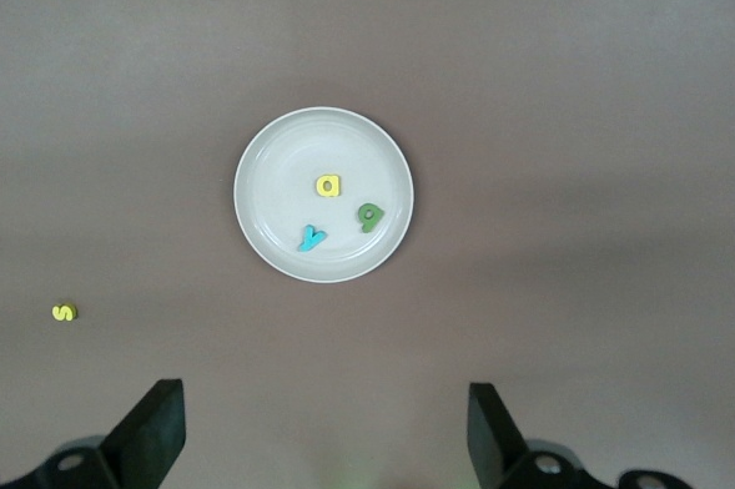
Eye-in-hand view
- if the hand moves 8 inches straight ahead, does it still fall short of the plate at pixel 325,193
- yes
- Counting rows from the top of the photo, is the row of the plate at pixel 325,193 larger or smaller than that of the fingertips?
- The row number is smaller for the plate at pixel 325,193.
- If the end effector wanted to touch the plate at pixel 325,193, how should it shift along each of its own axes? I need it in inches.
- It's 1.1 inches left, 1.6 inches up and 15.5 inches forward in the gripper's frame.
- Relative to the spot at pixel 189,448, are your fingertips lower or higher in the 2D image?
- The fingertips are higher in the 2D image.
